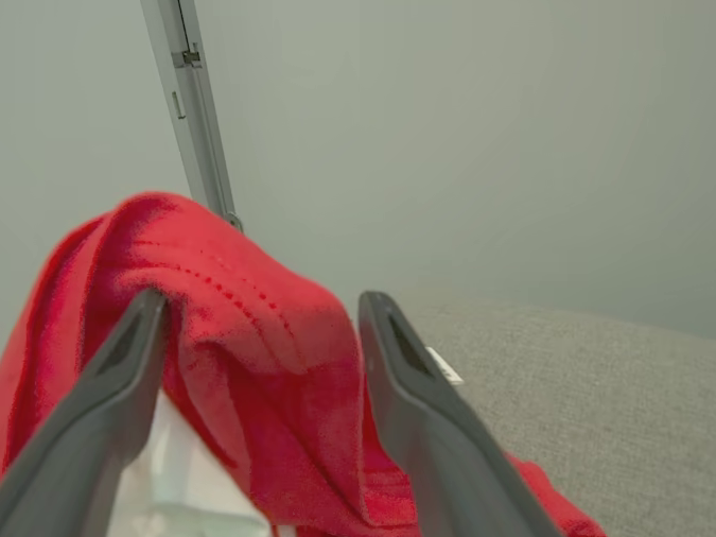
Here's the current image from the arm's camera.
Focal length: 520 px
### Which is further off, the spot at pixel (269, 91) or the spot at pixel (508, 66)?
the spot at pixel (269, 91)

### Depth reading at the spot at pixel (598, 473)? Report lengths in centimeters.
26 cm

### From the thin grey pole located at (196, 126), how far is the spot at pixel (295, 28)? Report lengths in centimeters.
19 cm

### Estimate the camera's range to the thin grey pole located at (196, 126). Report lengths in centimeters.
70 cm

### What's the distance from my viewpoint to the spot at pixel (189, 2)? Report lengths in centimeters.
68 cm

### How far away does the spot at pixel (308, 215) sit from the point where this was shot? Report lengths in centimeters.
77 cm

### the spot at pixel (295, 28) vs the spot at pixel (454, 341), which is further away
the spot at pixel (295, 28)

